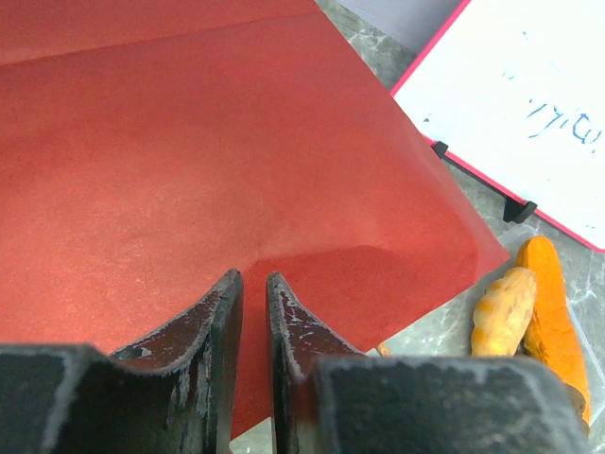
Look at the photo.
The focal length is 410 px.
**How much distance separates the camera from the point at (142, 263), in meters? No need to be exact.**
It's about 0.18 m away.

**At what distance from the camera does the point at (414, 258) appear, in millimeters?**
I'd estimate 231 mm.

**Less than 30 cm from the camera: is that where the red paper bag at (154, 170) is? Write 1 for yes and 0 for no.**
1

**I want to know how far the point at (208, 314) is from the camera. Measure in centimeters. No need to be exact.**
10 cm from the camera.

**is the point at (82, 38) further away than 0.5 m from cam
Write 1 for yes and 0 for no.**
0

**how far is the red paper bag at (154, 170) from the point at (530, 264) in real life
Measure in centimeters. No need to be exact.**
They're about 44 cm apart.

